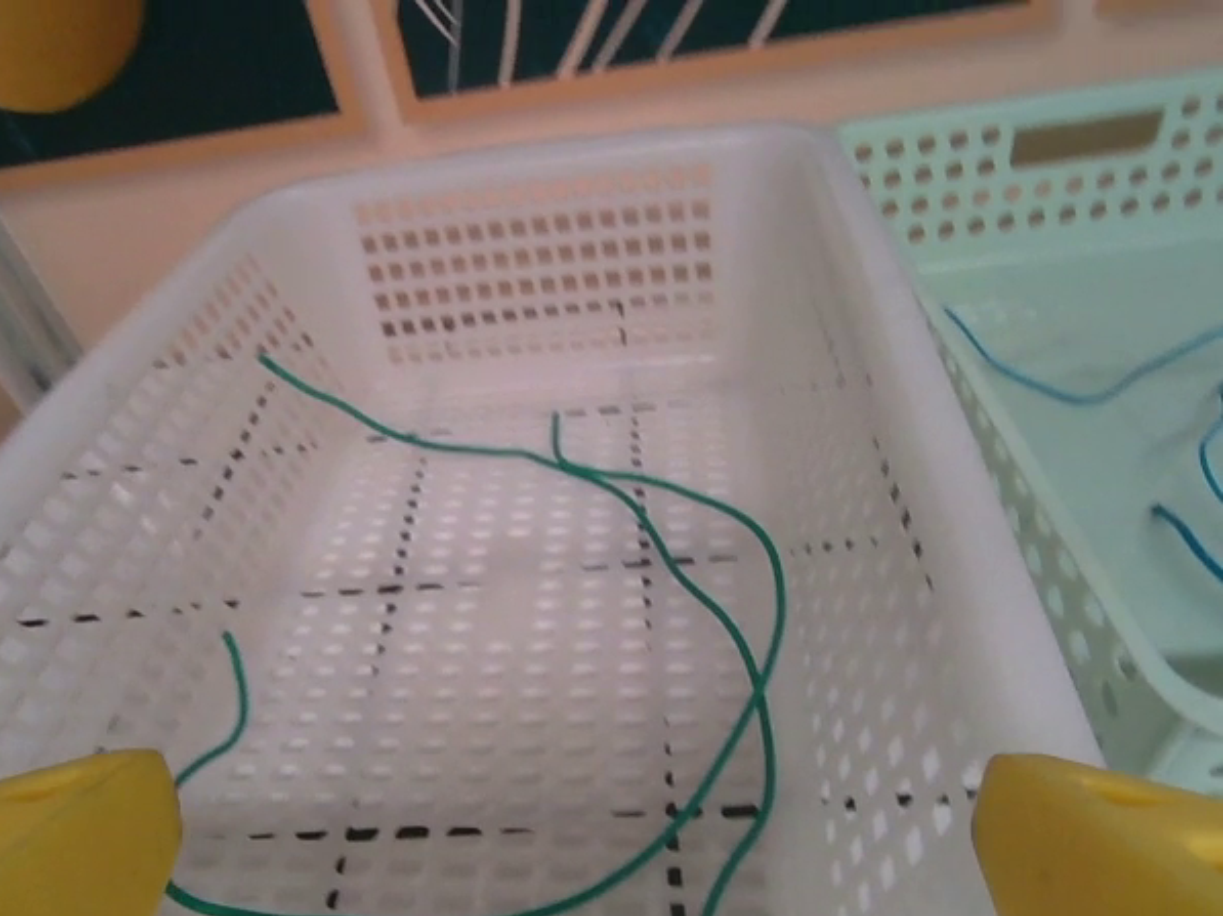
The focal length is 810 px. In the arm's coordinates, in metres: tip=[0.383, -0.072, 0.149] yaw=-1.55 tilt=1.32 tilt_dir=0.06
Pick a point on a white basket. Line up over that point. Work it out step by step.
White basket: at (474, 650)
Going straight down, the gripper lands: below the picture
Error right in the picture ≈ -0.053 m
Error up in the picture ≈ 0.132 m
Picture right, in the arm's axes = (cos(yaw), sin(yaw)) = (cos(-1.55), sin(-1.55)) = (0.021, -1.000)
Picture up, in the arm's axes = (-sin(yaw), cos(yaw)) = (1.000, 0.021)
Move = error right × picture right + error up × picture up = -0.053 × (0.021, -1.000) + 0.132 × (1.000, 0.021) = (0.131, 0.056) m
Goal = tip + move = (0.383, -0.072) + (0.131, 0.056) = (0.514, -0.016) m
Distance to move = √(0.131² + 0.056²) = 0.142 m
Lined up already (within 0.02 m)? 0.142 ≥ 0.02, so no
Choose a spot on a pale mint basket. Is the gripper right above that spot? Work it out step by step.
Pale mint basket: at (1056, 216)
Going straight down, the gripper lands: below the picture
Error right in the picture ≈ 0.232 m
Error up in the picture ≈ 0.350 m
Picture right, in the arm's axes = (cos(yaw), sin(yaw)) = (cos(-1.55), sin(-1.55)) = (0.021, -1.000)
Picture up, in the arm's axes = (-sin(yaw), cos(yaw)) = (1.000, 0.021)
Move = error right × picture right + error up × picture up = 0.232 × (0.021, -1.000) + 0.350 × (1.000, 0.021) = (0.355, -0.225) m
Goal = tip + move = (0.383, -0.072) + (0.355, -0.225) = (0.738, -0.297) m
Distance to move = √(0.355² + (-0.225)²) = 0.420 m
Lined up (within 0.02 m)? 0.420 ≥ 0.02, so no
